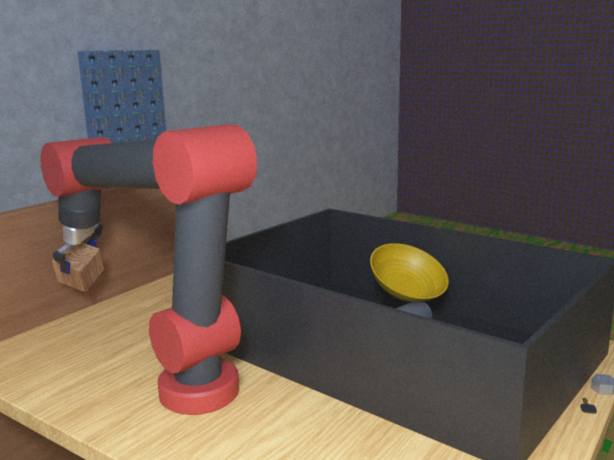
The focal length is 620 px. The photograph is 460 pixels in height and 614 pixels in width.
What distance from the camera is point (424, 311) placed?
3.641 feet

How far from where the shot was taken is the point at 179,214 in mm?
826

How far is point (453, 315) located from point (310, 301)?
409 millimetres

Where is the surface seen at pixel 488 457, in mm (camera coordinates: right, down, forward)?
(230, 288, 785)

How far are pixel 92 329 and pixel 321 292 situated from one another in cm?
53.1

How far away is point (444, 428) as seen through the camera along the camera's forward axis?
0.819 m

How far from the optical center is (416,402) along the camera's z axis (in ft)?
2.754

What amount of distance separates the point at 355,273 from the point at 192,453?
639 mm

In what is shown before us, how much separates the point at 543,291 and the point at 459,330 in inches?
15.77

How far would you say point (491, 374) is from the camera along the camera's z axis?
756 millimetres

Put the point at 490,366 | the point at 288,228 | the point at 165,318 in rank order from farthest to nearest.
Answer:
the point at 288,228, the point at 165,318, the point at 490,366

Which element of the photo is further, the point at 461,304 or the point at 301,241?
the point at 301,241

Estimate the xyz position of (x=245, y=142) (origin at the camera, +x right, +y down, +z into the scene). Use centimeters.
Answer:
(-8.1, -11.5, 81.2)

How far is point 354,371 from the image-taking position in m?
0.901

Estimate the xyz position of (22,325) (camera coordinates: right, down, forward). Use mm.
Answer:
(-543, 184, 1184)

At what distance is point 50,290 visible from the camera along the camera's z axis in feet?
4.008

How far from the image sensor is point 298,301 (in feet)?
3.089

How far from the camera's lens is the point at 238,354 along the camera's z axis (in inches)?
41.92

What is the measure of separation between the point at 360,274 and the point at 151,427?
61.7cm

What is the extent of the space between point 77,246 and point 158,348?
37.8cm

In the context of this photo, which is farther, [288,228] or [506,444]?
[288,228]

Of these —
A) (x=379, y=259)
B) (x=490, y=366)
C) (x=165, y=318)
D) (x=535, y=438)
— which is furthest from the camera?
(x=379, y=259)

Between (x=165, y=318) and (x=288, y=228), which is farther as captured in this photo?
(x=288, y=228)
